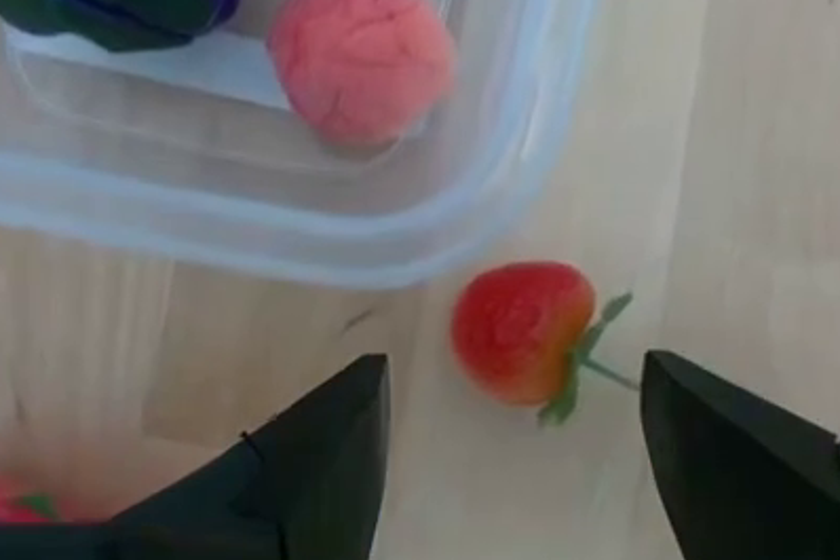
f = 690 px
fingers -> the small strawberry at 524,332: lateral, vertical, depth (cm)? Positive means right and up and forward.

0.3, 0.4, 0.9

